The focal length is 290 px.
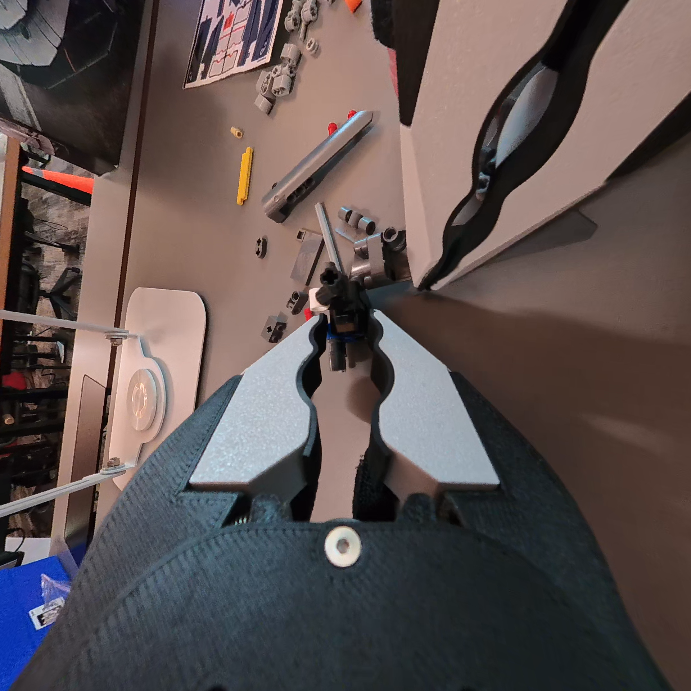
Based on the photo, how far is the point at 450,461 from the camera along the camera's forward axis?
0.220ft

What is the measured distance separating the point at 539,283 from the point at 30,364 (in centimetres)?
478.7

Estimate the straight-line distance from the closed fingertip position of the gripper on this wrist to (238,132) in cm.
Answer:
19.8

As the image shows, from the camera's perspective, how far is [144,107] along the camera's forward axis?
354mm

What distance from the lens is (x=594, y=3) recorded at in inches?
2.44

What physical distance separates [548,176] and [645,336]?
0.07 meters

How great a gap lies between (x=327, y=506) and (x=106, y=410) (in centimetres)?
37.0

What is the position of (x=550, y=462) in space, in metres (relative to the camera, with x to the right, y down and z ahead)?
(0.080, 0.045, 0.113)

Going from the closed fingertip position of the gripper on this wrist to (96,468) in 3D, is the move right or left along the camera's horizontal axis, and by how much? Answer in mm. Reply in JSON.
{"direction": "left", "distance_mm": 329}

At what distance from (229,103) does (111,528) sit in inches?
12.55

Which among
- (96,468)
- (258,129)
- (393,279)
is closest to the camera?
(393,279)

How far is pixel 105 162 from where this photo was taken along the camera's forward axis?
0.39 m

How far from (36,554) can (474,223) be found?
2866 mm

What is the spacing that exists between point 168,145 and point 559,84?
1.222 feet

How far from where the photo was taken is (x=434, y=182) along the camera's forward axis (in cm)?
8.8

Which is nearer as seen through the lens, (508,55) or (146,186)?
(508,55)

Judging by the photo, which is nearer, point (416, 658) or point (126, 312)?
point (416, 658)

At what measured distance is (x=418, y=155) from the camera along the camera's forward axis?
3.25 inches

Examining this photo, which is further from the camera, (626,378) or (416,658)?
(626,378)

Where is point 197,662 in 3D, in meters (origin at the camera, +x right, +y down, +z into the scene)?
(-0.019, 0.042, 0.038)

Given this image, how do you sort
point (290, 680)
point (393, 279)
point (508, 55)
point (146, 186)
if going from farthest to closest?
point (146, 186) > point (393, 279) > point (508, 55) > point (290, 680)

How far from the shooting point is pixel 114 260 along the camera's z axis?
0.39 meters

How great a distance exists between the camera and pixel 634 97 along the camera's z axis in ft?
0.22

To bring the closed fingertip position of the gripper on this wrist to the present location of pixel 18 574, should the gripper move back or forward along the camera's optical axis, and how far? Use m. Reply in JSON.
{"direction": "forward", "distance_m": 0.250}

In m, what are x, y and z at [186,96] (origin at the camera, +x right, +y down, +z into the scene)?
(-0.161, -0.254, 0.295)

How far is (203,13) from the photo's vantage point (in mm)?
285

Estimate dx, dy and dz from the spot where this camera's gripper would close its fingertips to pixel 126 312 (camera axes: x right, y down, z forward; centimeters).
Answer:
(-26.6, -2.4, 20.1)
